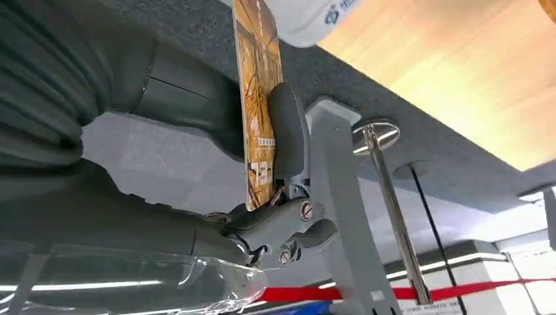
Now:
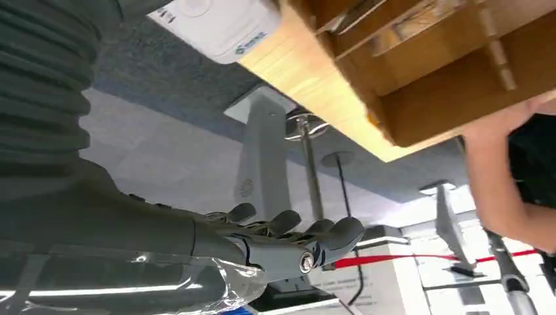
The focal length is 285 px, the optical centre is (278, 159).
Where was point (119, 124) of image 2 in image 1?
[183, 157]
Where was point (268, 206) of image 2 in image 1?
[345, 232]
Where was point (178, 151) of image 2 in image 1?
[241, 178]
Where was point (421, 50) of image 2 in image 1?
out of view
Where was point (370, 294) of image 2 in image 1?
out of view
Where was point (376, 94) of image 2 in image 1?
out of view
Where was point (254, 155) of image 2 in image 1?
[321, 176]
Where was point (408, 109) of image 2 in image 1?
out of view
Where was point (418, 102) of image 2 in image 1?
out of view
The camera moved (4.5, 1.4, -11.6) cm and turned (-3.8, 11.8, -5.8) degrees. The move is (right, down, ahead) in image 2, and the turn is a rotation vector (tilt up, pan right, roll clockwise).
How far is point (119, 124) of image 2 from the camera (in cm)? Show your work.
In image 1: (183, 157)
Lens distortion: small
Without the rotation = (183, 157) rotated by (3.8, -11.8, 5.8) degrees = (113, 123)
Shift in x = 113 − 119 = -6 px, too small to triangulate
Depth by eye ≈ 157.0 cm
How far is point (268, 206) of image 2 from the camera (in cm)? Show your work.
In image 1: (345, 232)
Lens distortion: small
Without the rotation = (345, 232) rotated by (3.8, -11.8, 5.8) degrees = (278, 214)
Shift in x = 278 − 268 = 10 px
Pixels from centre = 278 − 278 = 0 px
Depth = (focal length × move right − pixels from centre × move ahead) / shift = (285 × 4.5 − 0 × (-11.6)) / 10 = (1282.5 − 0) / 10 = 1282.5 / 10 = 128.2 cm
